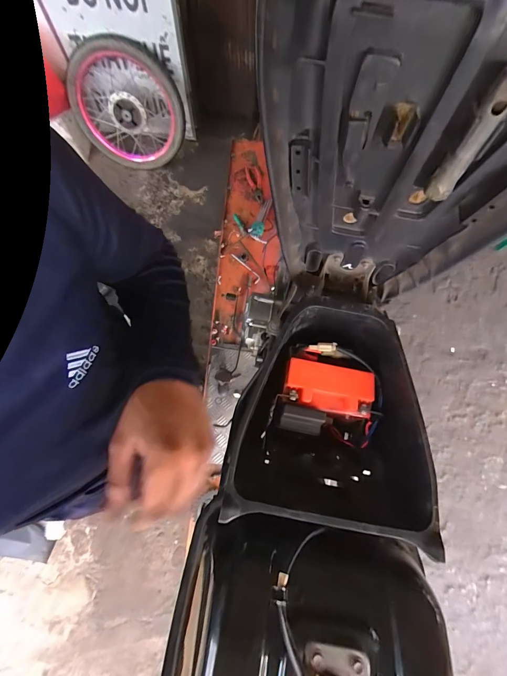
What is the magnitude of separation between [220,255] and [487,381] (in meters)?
1.46

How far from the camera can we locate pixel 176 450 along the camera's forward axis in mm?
231

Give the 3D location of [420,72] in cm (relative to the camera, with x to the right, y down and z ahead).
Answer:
(12.8, -20.3, 23.0)

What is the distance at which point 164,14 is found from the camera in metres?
1.13

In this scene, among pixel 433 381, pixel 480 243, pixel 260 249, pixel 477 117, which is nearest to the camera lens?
pixel 477 117

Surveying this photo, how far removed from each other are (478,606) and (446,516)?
0.36m

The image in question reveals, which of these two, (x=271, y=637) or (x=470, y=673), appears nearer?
(x=271, y=637)

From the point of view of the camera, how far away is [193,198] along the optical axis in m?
1.65

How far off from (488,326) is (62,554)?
230.9 cm

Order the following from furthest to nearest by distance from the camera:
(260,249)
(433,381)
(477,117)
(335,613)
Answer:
(433,381) → (260,249) → (335,613) → (477,117)

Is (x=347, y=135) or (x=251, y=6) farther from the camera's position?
(x=251, y=6)

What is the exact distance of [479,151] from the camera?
0.25 metres

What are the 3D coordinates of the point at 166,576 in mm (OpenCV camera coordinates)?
(-367, 1000, 1261)

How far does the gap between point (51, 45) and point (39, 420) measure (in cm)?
177.7

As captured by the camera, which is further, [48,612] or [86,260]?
[48,612]

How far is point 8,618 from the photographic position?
47.26 inches

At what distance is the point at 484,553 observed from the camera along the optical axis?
1.28 m

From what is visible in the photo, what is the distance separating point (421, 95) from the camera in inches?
9.56

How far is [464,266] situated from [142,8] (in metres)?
1.86

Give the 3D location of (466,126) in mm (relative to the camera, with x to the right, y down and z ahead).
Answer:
(171, -169, 241)

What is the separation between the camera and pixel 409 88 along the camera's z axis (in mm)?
239

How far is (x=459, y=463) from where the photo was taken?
1422 millimetres

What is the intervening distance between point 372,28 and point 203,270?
1416mm
